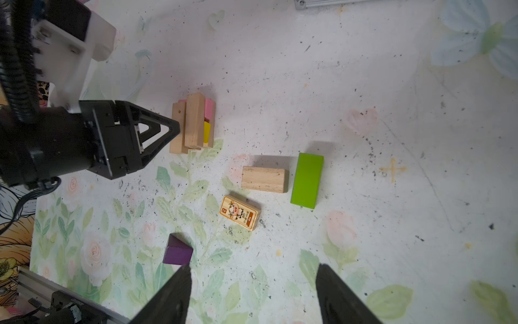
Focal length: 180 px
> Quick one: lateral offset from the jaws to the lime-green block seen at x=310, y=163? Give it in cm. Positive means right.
7.0
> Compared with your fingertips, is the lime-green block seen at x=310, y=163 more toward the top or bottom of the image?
top
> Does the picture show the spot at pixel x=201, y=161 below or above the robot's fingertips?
above
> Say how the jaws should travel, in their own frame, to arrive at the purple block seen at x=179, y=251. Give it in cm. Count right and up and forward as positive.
(-12.0, -15.6, 15.1)
